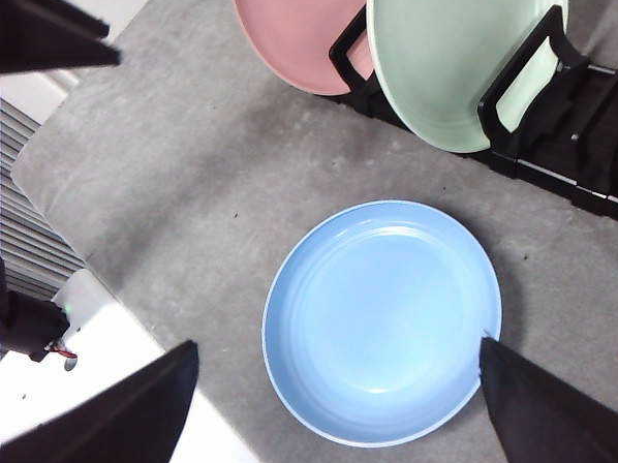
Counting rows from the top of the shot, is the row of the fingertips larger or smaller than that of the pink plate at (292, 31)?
Larger
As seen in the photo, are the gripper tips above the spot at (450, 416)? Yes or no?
Yes
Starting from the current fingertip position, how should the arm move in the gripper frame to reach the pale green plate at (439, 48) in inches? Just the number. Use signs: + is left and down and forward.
-3.1, -3.2, +11.5
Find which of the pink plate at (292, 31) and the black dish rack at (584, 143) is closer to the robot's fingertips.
black dish rack
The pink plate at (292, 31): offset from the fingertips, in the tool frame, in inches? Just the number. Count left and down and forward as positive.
+1.8, -3.9, +16.2
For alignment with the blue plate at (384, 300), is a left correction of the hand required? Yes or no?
No
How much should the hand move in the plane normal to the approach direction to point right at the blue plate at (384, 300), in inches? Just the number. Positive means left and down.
-1.5, +4.5
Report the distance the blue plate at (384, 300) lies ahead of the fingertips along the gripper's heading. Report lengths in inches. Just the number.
9.5
